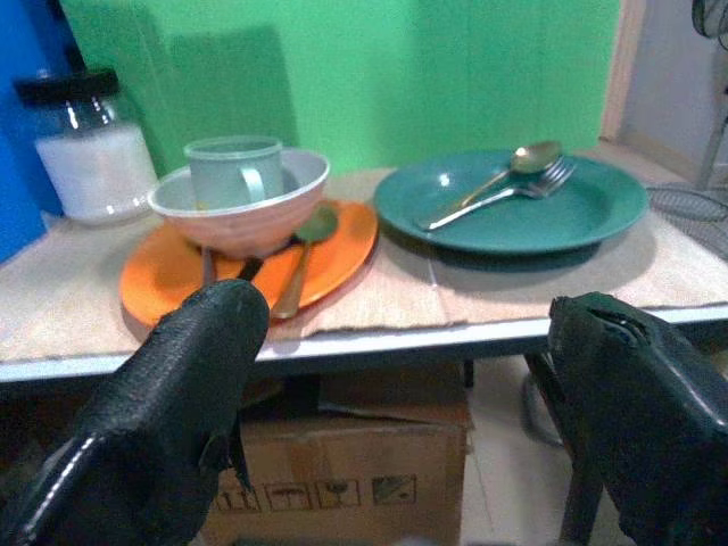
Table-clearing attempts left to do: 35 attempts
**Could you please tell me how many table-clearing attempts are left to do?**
There are 35 attempts left to do.

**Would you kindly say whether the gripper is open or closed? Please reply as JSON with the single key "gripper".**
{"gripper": "open"}

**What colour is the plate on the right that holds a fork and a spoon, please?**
Dark green

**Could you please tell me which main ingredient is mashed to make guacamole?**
Avocado

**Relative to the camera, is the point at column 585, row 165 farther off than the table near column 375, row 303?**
yes

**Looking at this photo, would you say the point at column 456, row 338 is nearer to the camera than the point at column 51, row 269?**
yes

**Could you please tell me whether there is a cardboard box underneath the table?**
Yes, there is.

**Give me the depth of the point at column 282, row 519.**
0.559 m

